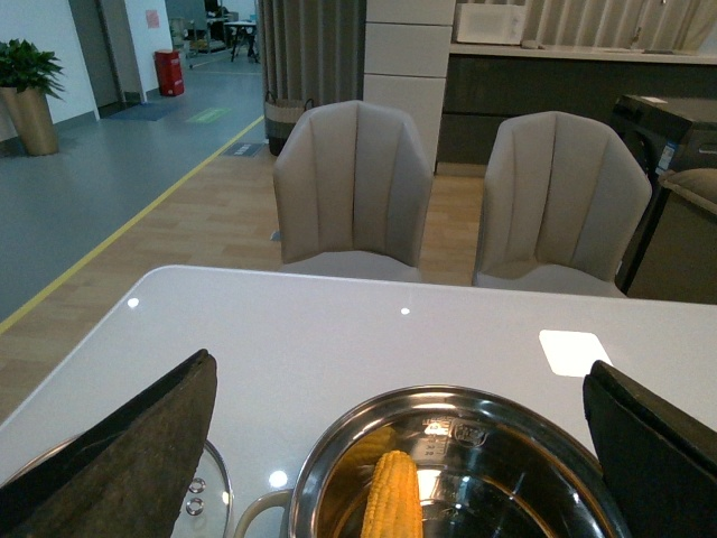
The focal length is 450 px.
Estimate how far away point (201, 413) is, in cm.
9.1
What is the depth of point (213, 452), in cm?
47.2
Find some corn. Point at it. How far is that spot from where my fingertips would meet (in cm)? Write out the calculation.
Where the fingertips would meet: pixel (396, 369), depth: about 10.2 cm
Corn: pixel (394, 516), depth: about 30.2 cm
Ahead = object depth - fingertip depth = 30.2 - 10.2 = 20.0 cm
Right of the fingertips: about 1.6 cm
Down from the fingertips: about 14.2 cm
Distance = sqrt(ahead^2 + right^2 + down^2) = sqrt(20.0^2 + 1.6^2 + 14.2^2) = 24.6 cm
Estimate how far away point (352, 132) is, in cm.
134.9
